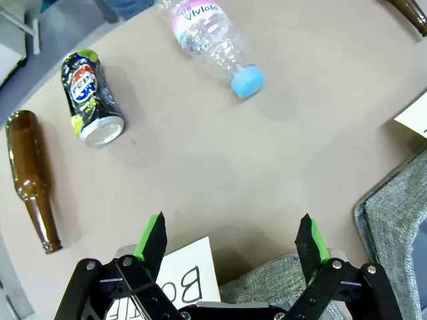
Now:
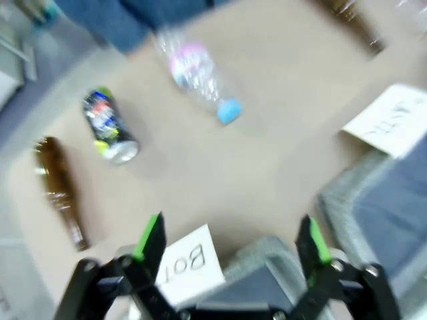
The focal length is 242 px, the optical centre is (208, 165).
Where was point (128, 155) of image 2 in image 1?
[109, 135]
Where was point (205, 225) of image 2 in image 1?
[206, 237]
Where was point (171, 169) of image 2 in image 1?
[166, 156]
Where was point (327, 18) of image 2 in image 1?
out of view
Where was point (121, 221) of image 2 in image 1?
[98, 220]
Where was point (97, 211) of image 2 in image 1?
[70, 206]
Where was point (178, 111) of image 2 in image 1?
[180, 80]
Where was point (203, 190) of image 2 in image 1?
[207, 188]
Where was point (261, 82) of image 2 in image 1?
[290, 51]
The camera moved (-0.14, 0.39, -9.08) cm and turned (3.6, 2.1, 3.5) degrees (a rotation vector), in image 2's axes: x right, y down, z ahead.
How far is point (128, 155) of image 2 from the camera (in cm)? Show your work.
Same point in image 1: (109, 135)
Lens distortion: too large to triangulate
Depth by eye ≈ 34.1 cm
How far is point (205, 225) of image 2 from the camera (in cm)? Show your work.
Same point in image 1: (206, 237)
Lens distortion: small
With the camera's turn undone = (206, 237) rotated by (-3.6, -2.1, -3.5) degrees = (202, 254)
Shift in y = 254 − 225 = 29 px
Pixels from centre = 254 − 165 = 89 px
Depth = (focal length × move down − pixels from centre × move ahead) / shift = (242 × 0.39 − 89 × (-9.08)) / 29 = (94.38 − (-808.12)) / 29 = 902.5 / 29 = 31.1 cm
